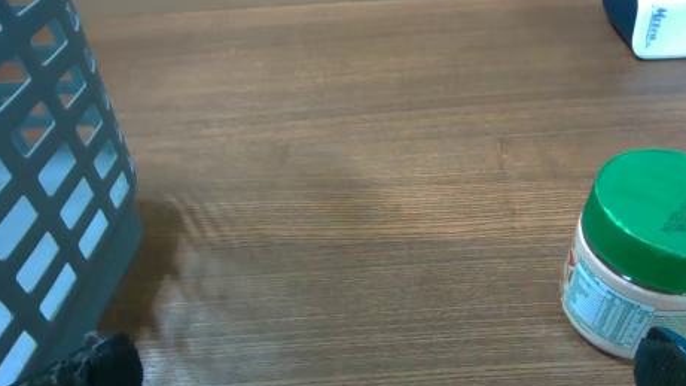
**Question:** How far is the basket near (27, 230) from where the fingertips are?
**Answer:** 19.0 centimetres

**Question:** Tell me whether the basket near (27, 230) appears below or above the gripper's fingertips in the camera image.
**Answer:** above

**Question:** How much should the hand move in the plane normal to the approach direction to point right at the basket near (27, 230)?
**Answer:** left: 15.5 centimetres / down: 3.5 centimetres

